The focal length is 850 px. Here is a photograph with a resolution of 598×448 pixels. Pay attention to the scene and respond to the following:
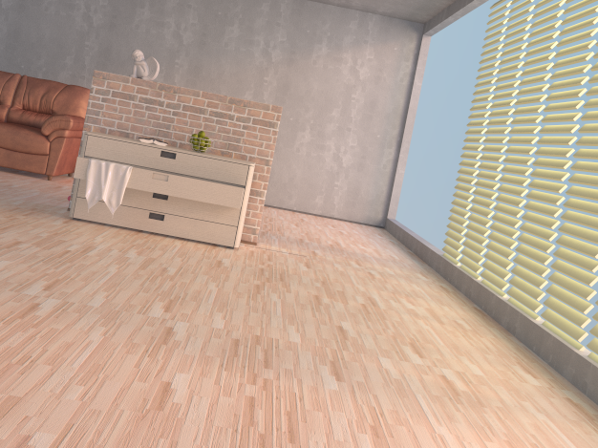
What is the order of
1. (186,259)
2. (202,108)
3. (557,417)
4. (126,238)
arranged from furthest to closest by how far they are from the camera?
(202,108), (126,238), (186,259), (557,417)

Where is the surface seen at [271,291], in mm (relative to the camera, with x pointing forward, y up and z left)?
(4616, -365, 146)

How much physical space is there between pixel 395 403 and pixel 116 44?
772 centimetres

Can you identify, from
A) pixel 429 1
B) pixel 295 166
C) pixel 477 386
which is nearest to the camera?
pixel 477 386

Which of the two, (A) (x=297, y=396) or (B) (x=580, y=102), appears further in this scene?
(B) (x=580, y=102)

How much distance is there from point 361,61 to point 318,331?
6.51 meters

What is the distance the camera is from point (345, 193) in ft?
32.9

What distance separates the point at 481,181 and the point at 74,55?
563cm

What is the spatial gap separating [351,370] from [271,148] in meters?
3.24

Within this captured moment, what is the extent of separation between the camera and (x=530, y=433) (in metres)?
2.92

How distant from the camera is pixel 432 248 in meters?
7.28

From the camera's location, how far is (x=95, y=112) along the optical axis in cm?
624

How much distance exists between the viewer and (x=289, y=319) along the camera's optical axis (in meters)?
4.00

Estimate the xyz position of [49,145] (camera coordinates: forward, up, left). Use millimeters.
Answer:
(8139, 752, 2389)

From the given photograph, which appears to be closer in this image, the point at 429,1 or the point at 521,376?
the point at 521,376

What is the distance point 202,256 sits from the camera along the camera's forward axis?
17.6ft

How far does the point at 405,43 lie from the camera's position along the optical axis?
388 inches

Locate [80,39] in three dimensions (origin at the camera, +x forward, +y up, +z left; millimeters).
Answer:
(9752, 2133, 2525)

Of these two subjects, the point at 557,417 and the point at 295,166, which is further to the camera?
the point at 295,166

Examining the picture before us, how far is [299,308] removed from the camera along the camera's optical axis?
14.2 ft

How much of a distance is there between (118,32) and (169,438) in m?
8.18

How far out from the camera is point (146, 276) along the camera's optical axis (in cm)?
438

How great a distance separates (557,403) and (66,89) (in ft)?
22.4
